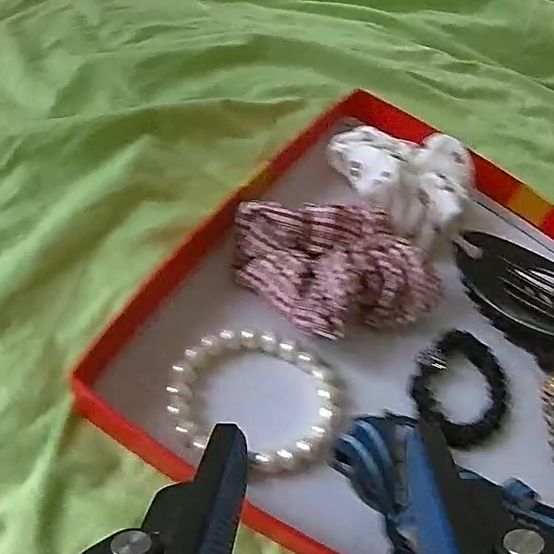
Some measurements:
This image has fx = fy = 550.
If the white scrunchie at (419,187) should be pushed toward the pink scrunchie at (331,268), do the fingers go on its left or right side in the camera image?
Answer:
Right.
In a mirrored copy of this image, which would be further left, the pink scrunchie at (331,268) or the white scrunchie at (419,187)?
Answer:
The white scrunchie.
